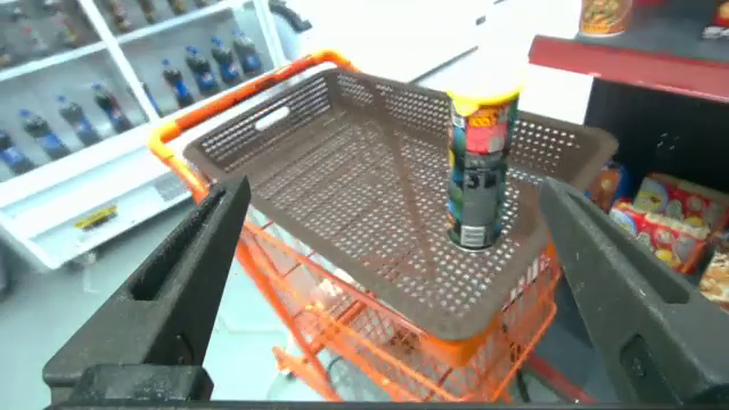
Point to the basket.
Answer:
[285,115]

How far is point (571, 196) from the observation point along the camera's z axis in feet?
0.366

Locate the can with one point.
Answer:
(481, 160)
